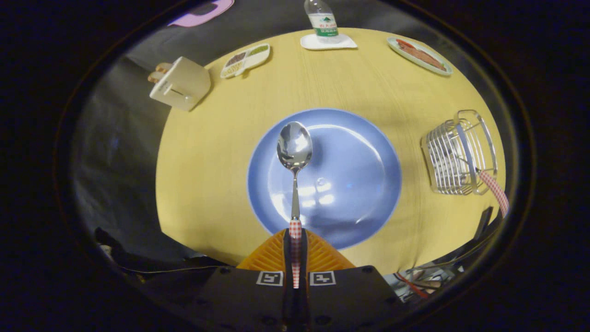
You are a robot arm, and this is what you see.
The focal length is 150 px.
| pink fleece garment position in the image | Not in frame |
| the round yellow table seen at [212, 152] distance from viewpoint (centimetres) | 28.9 |
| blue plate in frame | Yes |
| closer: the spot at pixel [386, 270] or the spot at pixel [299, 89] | spot at pixel [386, 270] |
